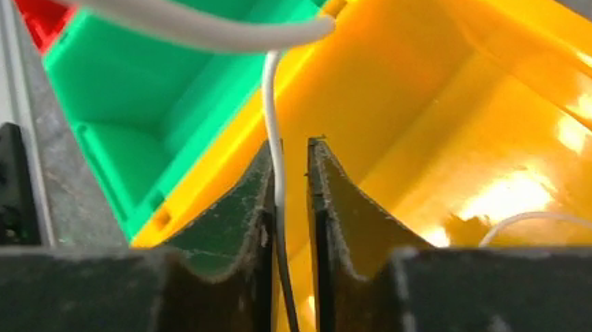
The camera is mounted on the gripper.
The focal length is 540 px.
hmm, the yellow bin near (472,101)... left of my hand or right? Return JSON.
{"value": "right"}
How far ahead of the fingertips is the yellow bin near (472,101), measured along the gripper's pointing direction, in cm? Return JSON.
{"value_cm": 4.7}
